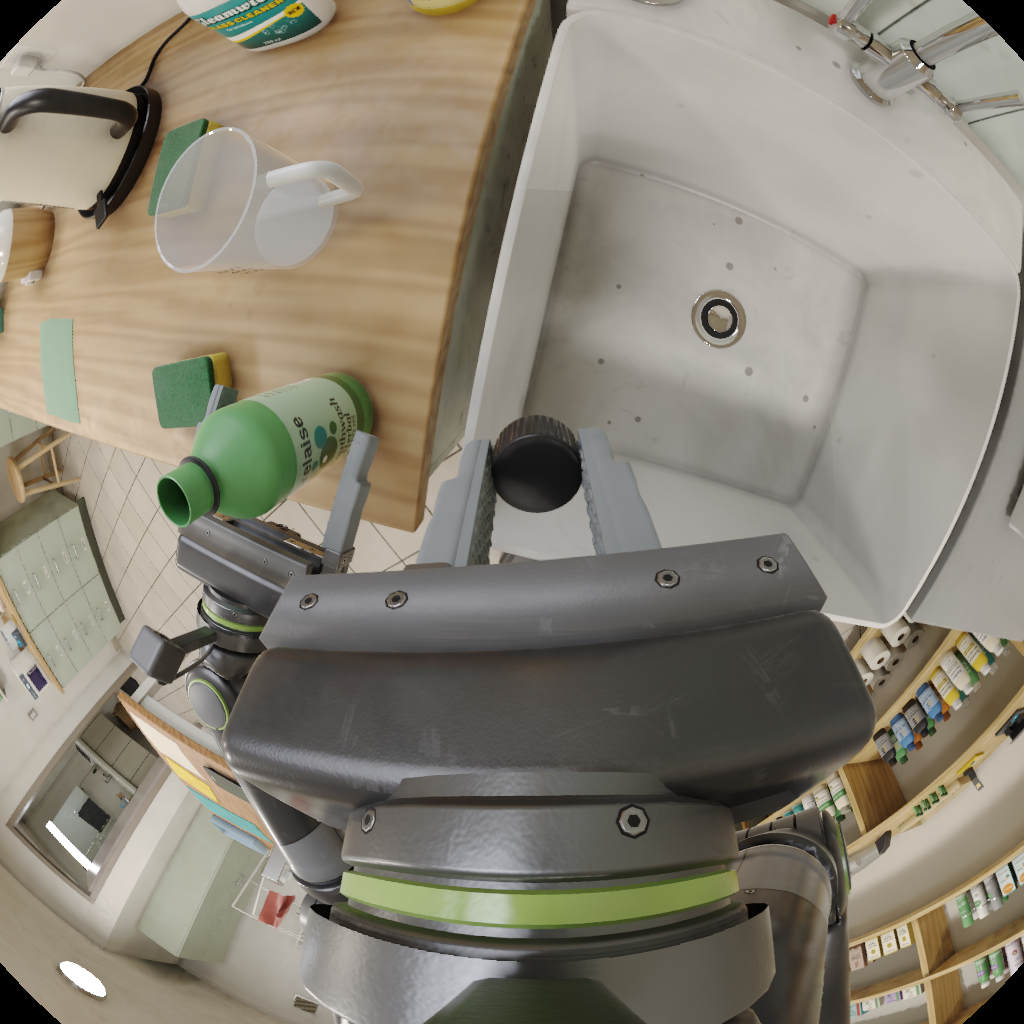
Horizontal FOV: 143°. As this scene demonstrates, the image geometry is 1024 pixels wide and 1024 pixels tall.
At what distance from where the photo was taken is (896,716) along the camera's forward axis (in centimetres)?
94.9

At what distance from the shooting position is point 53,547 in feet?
4.365

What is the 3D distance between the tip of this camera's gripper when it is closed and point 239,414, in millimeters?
159

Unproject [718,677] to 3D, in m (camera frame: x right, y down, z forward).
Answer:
(0.030, 0.024, 0.051)

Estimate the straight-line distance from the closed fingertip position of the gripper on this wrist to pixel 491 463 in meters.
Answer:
0.020

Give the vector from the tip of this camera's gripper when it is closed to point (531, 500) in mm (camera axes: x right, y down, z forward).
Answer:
(-2, 18, -7)

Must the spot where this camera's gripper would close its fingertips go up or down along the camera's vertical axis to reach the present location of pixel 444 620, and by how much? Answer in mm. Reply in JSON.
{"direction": "down", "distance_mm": 42}

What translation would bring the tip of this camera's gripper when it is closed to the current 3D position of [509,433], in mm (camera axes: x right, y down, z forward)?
(-11, -6, -13)

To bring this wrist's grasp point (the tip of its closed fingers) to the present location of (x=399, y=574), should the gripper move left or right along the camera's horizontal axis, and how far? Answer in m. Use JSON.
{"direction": "left", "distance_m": 0.033}

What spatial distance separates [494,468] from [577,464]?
0.030 metres

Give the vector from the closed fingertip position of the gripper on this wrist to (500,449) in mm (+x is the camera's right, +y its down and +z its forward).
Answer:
(-14, 1, -18)

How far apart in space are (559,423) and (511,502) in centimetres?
3.5

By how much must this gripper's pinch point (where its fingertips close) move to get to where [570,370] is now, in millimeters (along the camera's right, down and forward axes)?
(76, -185, 412)

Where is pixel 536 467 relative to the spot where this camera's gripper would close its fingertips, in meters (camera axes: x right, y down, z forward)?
(-0.001, 0.007, -0.016)

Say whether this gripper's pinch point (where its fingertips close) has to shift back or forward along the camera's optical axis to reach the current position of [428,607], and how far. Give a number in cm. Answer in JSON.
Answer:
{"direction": "back", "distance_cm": 8.9}

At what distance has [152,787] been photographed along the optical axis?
189.0cm

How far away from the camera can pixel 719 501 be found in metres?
0.547

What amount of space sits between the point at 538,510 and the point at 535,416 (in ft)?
0.118

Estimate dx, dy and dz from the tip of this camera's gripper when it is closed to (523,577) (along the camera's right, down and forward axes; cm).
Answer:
(-0.8, 3.5, -8.6)

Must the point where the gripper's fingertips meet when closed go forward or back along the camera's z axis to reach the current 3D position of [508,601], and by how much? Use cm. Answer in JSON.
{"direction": "back", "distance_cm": 9.1}
